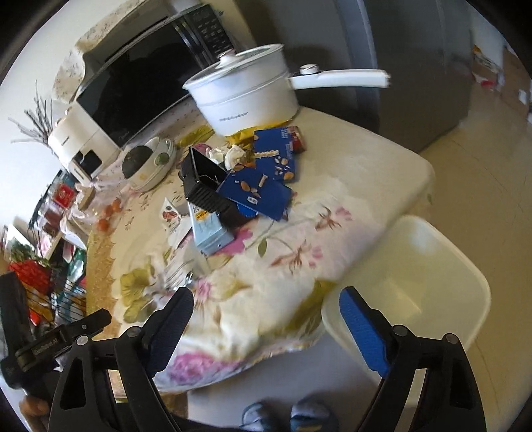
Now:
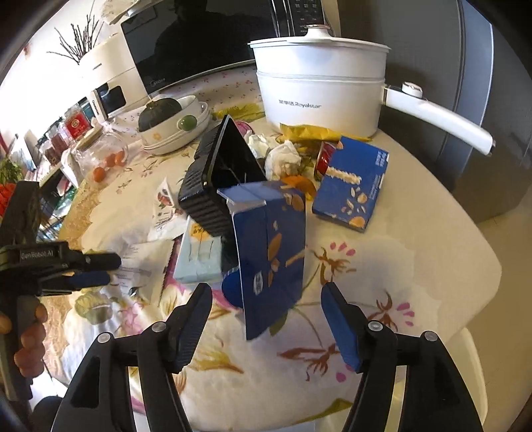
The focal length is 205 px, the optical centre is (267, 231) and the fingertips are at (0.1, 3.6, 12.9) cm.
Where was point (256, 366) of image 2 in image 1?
[259, 278]
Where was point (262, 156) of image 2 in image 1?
[221, 161]
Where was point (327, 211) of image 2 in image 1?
[268, 177]
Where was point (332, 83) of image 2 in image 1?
[249, 94]
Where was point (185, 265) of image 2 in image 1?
[200, 235]
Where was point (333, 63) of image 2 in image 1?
[244, 81]
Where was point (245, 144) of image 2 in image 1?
[207, 159]
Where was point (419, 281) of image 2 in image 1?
[348, 193]
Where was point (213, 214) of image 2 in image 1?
[209, 194]
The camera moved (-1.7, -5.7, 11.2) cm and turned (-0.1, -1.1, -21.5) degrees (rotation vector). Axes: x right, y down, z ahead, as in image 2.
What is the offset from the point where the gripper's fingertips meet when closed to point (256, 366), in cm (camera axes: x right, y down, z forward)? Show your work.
Same point in image 1: (259, 278)
Lens distortion: too large to triangulate
Estimated depth: about 13.8 cm
Right of the camera: about -0.9 cm
Down from the camera: about 10.8 cm
From the fingertips = (right, down, depth) - fingertips = (-0.9, 10.8, 13.8) - (0.1, 3.6, 12.9) = (-1.0, 7.2, 0.9) cm
Between the fingers? no
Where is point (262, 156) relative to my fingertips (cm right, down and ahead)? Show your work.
Same point in image 1: (221, 161)
Lens distortion: small
Without the rotation = (221, 161) rotated by (0.1, 1.1, 21.5) degrees = (254, 150)
Shift in x = 254 - 262 = -8 px, too small to triangulate
Estimated depth: about 23.8 cm
Right of the camera: about -0.6 cm
Down from the camera: about -9.2 cm
From the fingertips = (right, down, depth) - fingertips = (-0.6, -9.2, 23.8) - (0.1, 3.6, 12.9) = (-0.7, -12.8, 10.9) cm
Between the fingers? no
